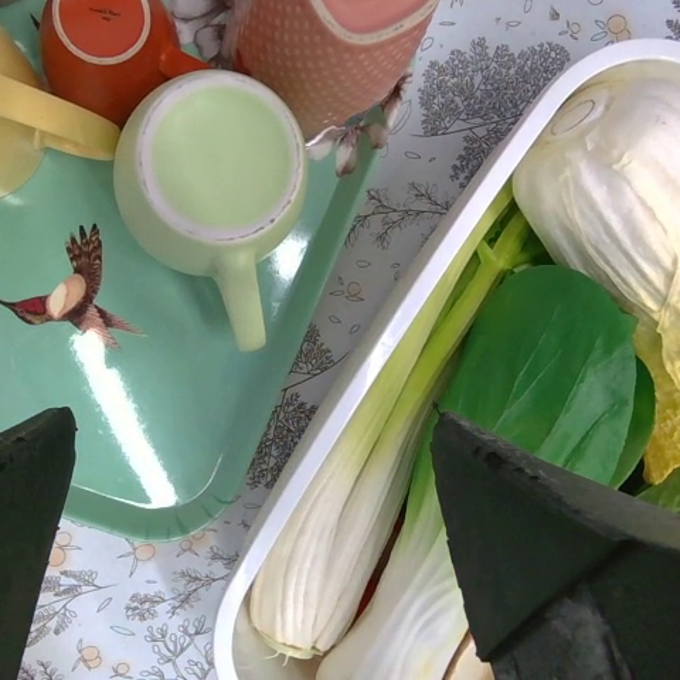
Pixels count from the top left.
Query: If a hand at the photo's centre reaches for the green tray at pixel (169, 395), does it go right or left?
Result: left
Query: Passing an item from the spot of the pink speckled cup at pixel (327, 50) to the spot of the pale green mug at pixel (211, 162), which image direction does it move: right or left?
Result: left
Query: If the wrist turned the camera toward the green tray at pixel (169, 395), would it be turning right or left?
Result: left
